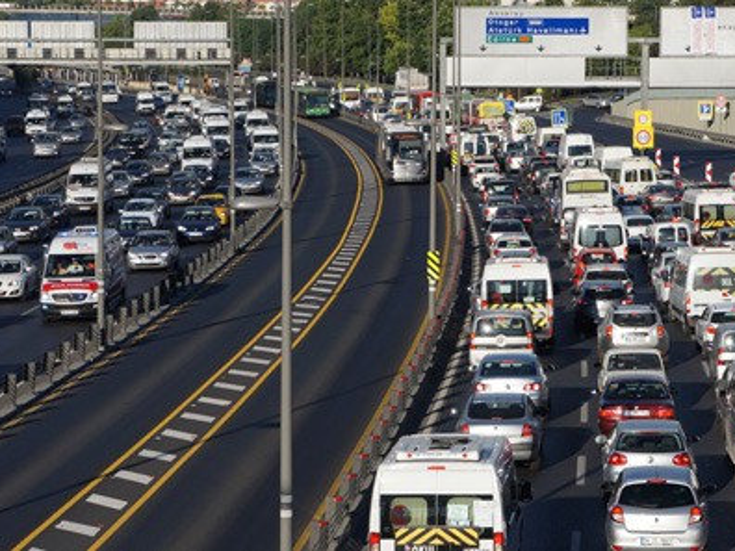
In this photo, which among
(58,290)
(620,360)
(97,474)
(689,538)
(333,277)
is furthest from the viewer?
(333,277)

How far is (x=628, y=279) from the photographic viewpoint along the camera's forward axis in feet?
204

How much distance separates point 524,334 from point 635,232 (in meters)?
27.9

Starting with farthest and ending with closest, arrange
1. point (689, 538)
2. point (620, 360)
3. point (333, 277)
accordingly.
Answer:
point (333, 277) → point (620, 360) → point (689, 538)

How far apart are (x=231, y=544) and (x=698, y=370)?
2231cm

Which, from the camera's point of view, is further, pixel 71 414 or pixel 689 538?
pixel 71 414

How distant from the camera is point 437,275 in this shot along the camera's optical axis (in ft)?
202

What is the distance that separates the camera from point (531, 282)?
55823mm

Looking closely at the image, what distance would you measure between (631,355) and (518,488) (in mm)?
13842

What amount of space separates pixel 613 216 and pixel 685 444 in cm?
3584

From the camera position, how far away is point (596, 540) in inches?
1294

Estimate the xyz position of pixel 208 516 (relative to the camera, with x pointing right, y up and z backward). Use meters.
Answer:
(-2.61, -3.97, -34.83)

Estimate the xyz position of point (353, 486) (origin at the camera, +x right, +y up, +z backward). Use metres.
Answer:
(-0.23, -3.48, -34.81)

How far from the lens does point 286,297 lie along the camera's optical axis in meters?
28.2

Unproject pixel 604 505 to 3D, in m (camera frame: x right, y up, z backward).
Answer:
(4.01, -3.90, -35.79)

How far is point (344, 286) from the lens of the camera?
70255 mm

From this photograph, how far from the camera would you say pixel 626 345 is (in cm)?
5147

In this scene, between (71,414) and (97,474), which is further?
(71,414)

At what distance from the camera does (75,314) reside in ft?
199

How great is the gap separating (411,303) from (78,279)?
10.9 metres

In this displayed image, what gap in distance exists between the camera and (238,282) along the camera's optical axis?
71334mm

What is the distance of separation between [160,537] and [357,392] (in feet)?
52.7
